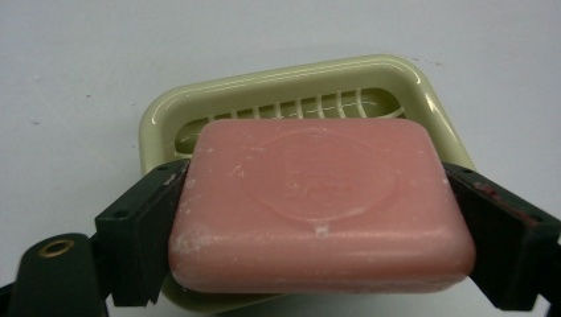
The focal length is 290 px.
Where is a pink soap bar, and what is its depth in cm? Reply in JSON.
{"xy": [318, 211], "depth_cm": 7.0}
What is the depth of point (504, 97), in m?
0.165
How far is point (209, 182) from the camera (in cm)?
7.5
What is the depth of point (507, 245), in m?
0.064
